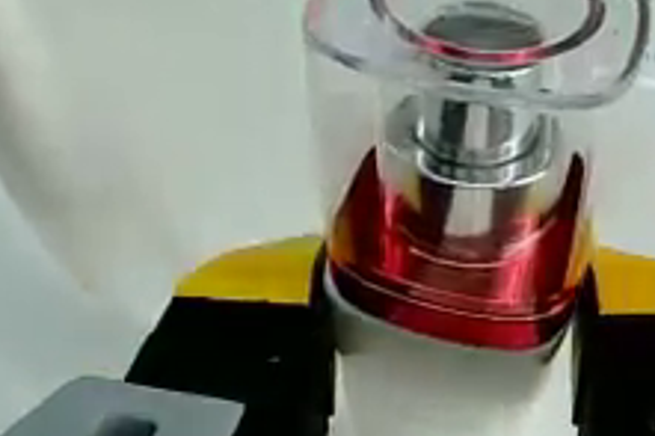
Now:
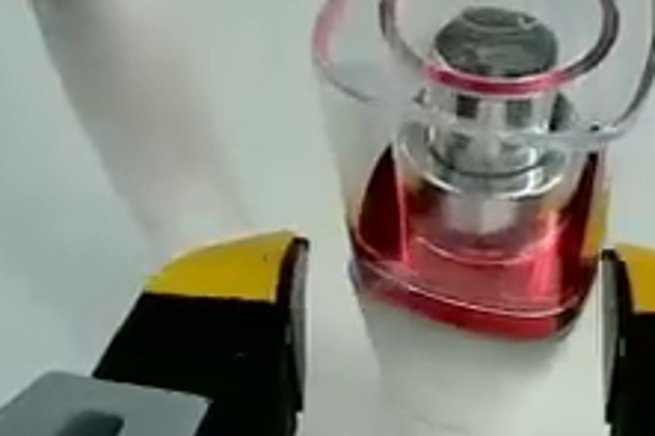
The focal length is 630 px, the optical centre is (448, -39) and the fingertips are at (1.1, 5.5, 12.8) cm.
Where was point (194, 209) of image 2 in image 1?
[129, 266]
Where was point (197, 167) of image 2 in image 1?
[126, 227]
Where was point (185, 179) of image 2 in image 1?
[115, 240]
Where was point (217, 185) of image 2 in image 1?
[152, 241]
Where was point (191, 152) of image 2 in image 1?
[118, 214]
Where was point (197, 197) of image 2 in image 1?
[130, 255]
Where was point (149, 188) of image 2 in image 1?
[80, 252]
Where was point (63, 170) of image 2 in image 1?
[11, 228]
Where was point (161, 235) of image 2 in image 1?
[101, 294]
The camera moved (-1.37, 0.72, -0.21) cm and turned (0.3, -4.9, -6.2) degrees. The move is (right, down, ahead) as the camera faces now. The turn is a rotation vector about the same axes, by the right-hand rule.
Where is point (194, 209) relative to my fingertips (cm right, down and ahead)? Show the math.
Match in image 1: (129, 266)
Lens distortion: too large to triangulate
Estimated depth ≈ 14.2 cm
Right of the camera ≈ -6.5 cm
Down from the camera ≈ 6.3 cm
Offset = (right, down, depth) − fingertips = (-6.5, 6.3, 14.2) − (1.1, 5.5, 12.8) = (-7.6, 0.8, 1.4) cm
Would closing now pinch that exact spot? no
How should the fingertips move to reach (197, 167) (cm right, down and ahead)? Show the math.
Match in image 1: (126, 227)
Lens distortion: too large to triangulate
Estimated depth ≈ 13.7 cm
Right of the camera ≈ -6.0 cm
Down from the camera ≈ 5.0 cm
Offset = (right, down, depth) − fingertips = (-6.0, 5.0, 13.7) − (1.1, 5.5, 12.8) = (-7.1, -0.5, 0.9) cm
Would closing now pinch that exact spot? no
